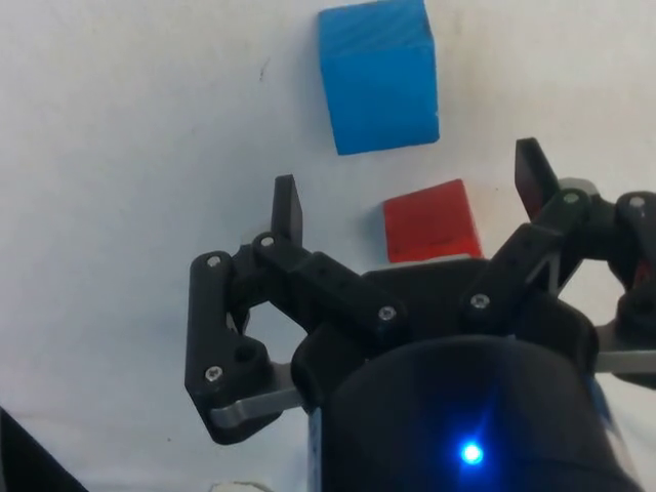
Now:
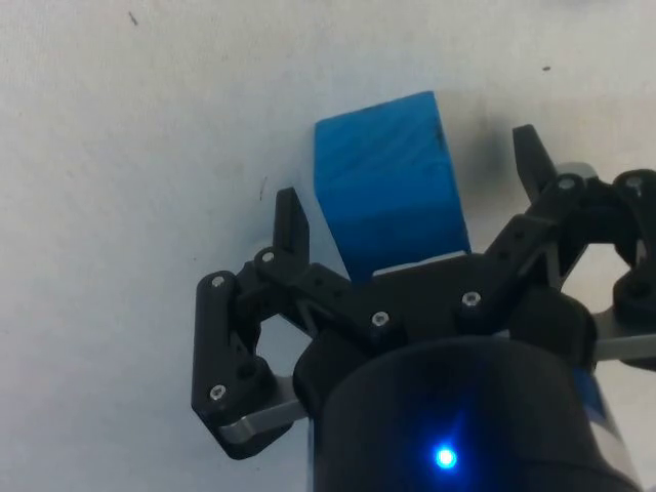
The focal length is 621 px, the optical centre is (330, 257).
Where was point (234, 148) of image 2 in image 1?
[245, 26]
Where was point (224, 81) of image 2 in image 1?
out of view
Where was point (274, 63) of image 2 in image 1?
out of view
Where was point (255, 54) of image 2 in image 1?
out of view
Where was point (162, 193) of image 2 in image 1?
[174, 62]
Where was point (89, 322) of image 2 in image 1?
[86, 184]
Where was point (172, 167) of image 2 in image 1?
[187, 38]
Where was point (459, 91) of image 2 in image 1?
[443, 0]
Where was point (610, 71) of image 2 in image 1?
out of view
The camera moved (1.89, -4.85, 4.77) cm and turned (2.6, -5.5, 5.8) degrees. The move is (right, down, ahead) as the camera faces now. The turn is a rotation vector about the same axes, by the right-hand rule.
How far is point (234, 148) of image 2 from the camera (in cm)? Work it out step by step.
Match in image 1: (245, 26)
Lens distortion: small
Without the rotation = (245, 26) rotated by (-2.6, 5.5, -5.8) degrees = (285, 66)
Disparity in y = 66 - 148 = -82 px
Pixels from centre = 66 - 257 = -191 px
Depth = (focal length * move down - pixels from centre * move ahead) / disparity = (621 * (-4.85) - (-191) * 4.77) / (-82) = (-3011.85 - (-911.07)) / (-82) = -2100.78 / (-82) = 25.6 cm
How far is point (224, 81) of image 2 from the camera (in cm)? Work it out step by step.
Match in image 1: out of view, so can't triangulate
Estimated depth ≈ 24.4 cm
